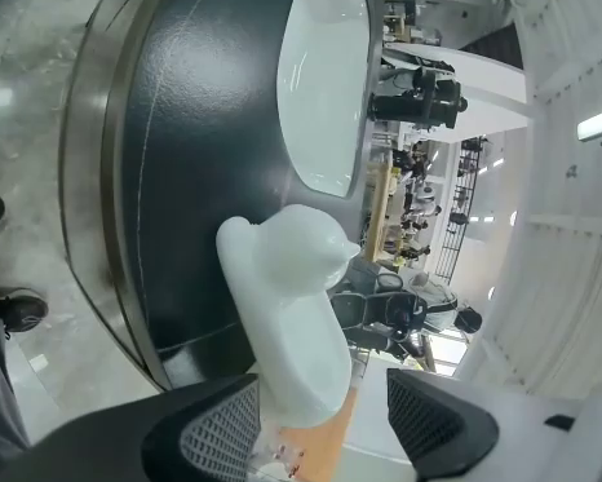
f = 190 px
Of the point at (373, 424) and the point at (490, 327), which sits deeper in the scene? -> Between the point at (373, 424) and the point at (490, 327), the object deeper in the scene is the point at (373, 424).
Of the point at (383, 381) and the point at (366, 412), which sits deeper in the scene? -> Between the point at (383, 381) and the point at (366, 412), the object deeper in the scene is the point at (383, 381).
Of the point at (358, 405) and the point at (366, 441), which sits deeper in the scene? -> Between the point at (358, 405) and the point at (366, 441), the object deeper in the scene is the point at (358, 405).
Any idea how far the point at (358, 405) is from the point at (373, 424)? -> Straight-line distance, the point at (358, 405) to the point at (373, 424): 48 cm.
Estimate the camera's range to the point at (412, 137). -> In camera coordinates, the point at (412, 137) has a depth of 249 cm.
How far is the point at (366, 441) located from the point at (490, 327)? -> distance from the point at (366, 441) to the point at (490, 327) is roughly 276 cm
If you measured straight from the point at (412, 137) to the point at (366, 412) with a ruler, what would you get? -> The distance of the point at (412, 137) from the point at (366, 412) is about 471 cm.
